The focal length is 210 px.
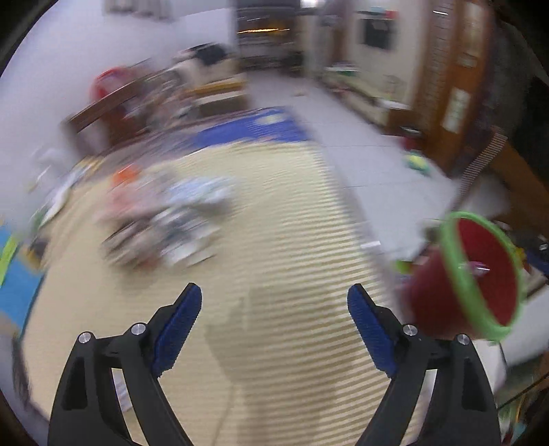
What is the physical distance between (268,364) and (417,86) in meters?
2.658

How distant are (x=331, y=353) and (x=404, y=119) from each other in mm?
2638

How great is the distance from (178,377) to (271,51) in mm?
6371

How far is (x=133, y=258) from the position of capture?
25.2cm

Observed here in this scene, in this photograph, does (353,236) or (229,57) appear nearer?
(353,236)

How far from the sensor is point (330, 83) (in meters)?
2.862

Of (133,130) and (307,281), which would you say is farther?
(133,130)

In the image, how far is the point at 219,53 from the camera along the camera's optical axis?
2.271m

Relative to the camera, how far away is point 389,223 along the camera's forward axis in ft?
4.132

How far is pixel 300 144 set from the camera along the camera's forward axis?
1.481 feet

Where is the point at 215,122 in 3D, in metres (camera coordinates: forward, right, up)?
(0.573, -0.182, 0.336)

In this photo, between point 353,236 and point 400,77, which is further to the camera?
point 400,77

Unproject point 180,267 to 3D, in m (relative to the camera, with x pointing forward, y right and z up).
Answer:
(0.278, -0.135, -0.051)

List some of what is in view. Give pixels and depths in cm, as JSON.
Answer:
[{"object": "striped cream mat", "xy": [274, 240], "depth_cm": 30.3}, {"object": "blue book", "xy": [254, 129], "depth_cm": 50.3}]

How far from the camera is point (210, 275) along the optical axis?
0.888ft

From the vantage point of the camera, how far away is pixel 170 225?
0.279 meters

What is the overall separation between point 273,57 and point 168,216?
20.080 ft

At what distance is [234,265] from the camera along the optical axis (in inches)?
11.01
